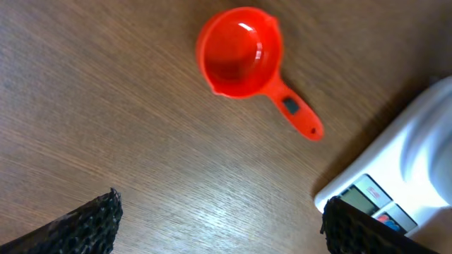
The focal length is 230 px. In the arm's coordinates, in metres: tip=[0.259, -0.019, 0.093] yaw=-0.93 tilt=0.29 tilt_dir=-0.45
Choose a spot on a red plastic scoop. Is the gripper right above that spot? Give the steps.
Red plastic scoop: at (239, 45)
Spot straight below the gripper: (193, 128)
Gap right in the image ~ 0.035 m
Gap up in the image ~ 0.066 m
Image right, in the arm's axes = (cos(yaw), sin(yaw)) = (cos(-0.93), sin(-0.93)) = (0.598, -0.802)
Image up, in the arm's axes = (-sin(yaw), cos(yaw)) = (0.802, 0.598)
Move = gap right * image right + gap up * image up = 0.035 * (0.598, -0.802) + 0.066 * (0.802, 0.598) = (0.074, 0.011) m
Goal = tip + move = (0.259, -0.019) + (0.074, 0.011) = (0.333, -0.008) m
Distance to move = sqrt(0.074**2 + 0.011**2) = 0.075 m
Lined up (within 0.02 m)? 0.075 >= 0.02, so no
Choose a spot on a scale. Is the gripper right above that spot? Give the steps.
Scale: at (394, 183)
Spot straight below the gripper: (193, 128)
Gap right in the image ~ 0.209 m
Gap up in the image ~ -0.070 m
Image right, in the arm's axes = (cos(yaw), sin(yaw)) = (cos(-0.93), sin(-0.93)) = (0.598, -0.802)
Image up, in the arm's axes = (-sin(yaw), cos(yaw)) = (0.802, 0.598)
Move = gap right * image right + gap up * image up = 0.209 * (0.598, -0.802) + (-0.070) * (0.802, 0.598) = (0.069, -0.209) m
Goal = tip + move = (0.259, -0.019) + (0.069, -0.209) = (0.328, -0.228) m
Distance to move = sqrt(0.069**2 + (-0.209)**2) = 0.220 m
Lined up (within 0.02 m)? 0.220 >= 0.02, so no
